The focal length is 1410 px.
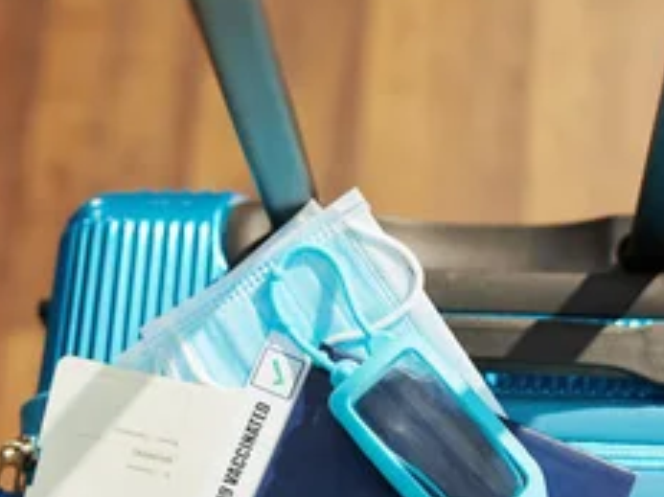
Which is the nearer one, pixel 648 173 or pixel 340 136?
pixel 648 173

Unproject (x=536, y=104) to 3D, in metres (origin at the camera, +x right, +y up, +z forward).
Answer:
(0.16, 0.11, 1.11)

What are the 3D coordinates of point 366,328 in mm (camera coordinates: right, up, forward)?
(15, -35, 604)

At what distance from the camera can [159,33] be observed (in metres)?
1.16

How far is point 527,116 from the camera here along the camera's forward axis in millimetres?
1111

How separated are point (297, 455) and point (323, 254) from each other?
9cm

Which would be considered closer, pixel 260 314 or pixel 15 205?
pixel 260 314

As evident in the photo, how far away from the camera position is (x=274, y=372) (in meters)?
0.60

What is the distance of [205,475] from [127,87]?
2.00 ft

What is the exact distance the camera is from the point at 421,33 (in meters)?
1.14

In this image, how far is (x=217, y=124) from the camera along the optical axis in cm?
113

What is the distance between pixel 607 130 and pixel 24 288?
0.47m

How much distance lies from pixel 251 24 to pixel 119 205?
0.19 metres

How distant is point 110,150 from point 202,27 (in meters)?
0.65

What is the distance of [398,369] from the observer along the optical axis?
59cm

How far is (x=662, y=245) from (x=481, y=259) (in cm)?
9

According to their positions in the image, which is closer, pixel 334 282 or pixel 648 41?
pixel 334 282

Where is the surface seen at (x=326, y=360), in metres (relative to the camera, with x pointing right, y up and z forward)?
(0.00, -0.05, 0.60)

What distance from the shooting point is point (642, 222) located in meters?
0.61

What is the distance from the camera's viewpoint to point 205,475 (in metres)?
0.60

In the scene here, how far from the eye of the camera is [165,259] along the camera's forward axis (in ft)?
2.15
